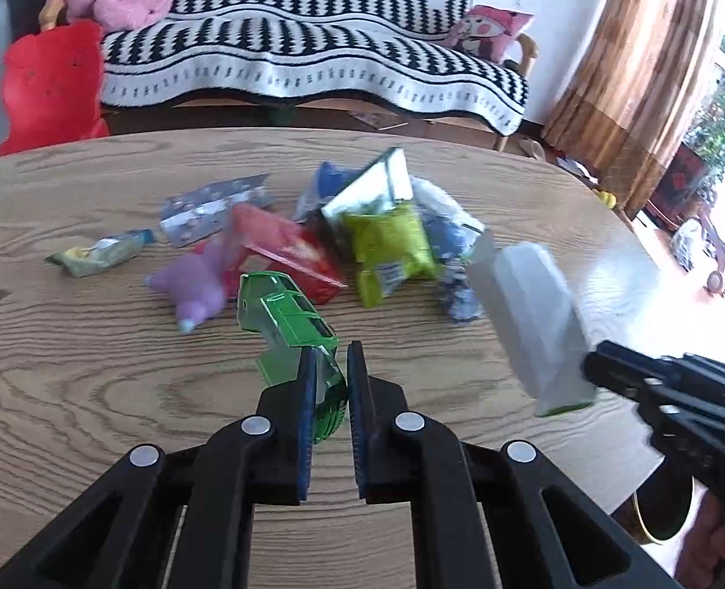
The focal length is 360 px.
Pick the farther one: the red bag at 50,84 or the wooden table at 34,355. -> red bag
Guess how far the purple plush toy at 196,283 is from the lens. Use millimetres. Number only. -> 218
camera distance: the crushed green carton at 287,318 less than the yellow-green packet at 103,251? (Y/N) -> Y
Nearer to camera: the red box at 289,249, or the spot at 114,33? -> red box at 289,249
At what distance from the camera does the black-white cover at 313,39 appear? Use millimetres. Number only. -> 817
please estimate depth for the spot at 223,115
Use millimetres. Number only. -> 890
Need the farther of the spot at 189,155 and the spot at 438,34 from the camera. -> spot at 438,34
